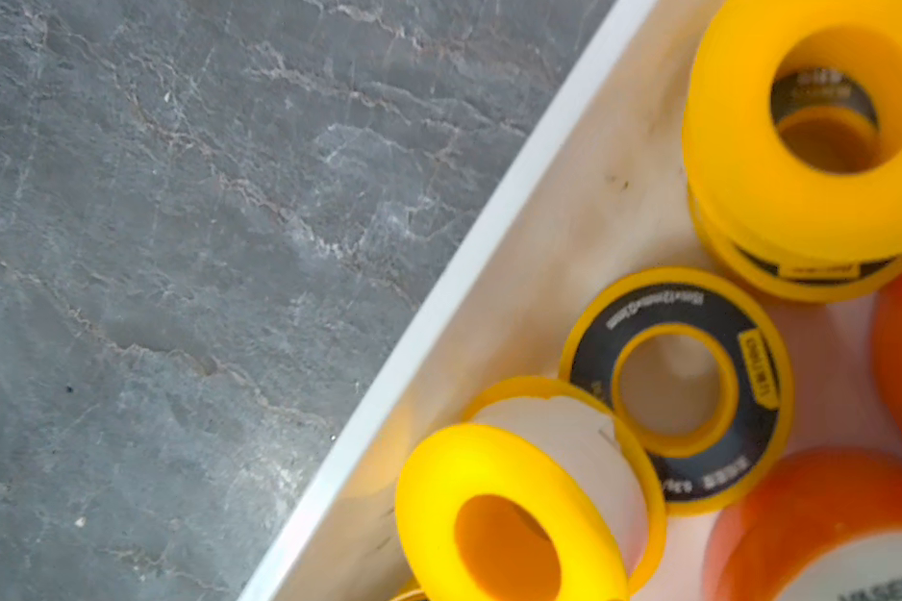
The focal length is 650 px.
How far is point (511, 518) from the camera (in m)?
0.14
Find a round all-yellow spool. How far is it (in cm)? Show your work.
Location: (526, 491)
Edge pixels: (418, 446), (634, 590)
Size in pixels = sqrt((634 - 418)^2 + (590 - 446)^2) = 260 px
Real size: about 5.0 cm
Depth = focal length * real size / size in pixels = 650 * 5.0 / 260 = 12.5 cm
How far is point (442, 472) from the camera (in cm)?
13.2
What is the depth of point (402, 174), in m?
0.18
